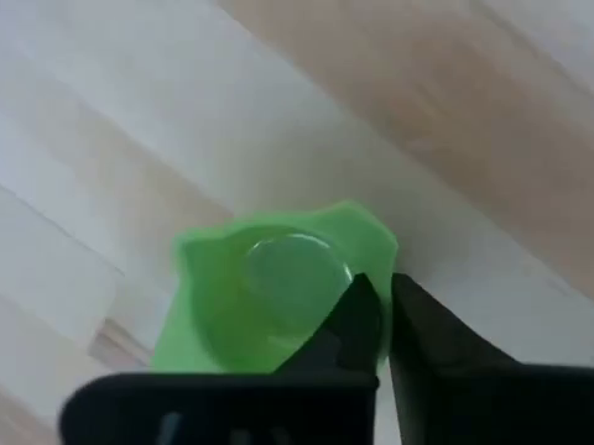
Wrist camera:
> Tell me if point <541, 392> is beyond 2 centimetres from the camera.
yep
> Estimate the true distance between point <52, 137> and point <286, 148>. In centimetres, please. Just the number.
7.2
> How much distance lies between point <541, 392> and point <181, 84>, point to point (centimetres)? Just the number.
10.5
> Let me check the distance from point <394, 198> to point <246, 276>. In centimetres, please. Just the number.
5.0
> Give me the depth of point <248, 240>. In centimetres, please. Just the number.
11.8
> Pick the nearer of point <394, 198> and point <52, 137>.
point <394, 198>
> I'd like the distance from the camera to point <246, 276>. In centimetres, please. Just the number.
12.2
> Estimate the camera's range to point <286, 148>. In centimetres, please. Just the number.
10.6
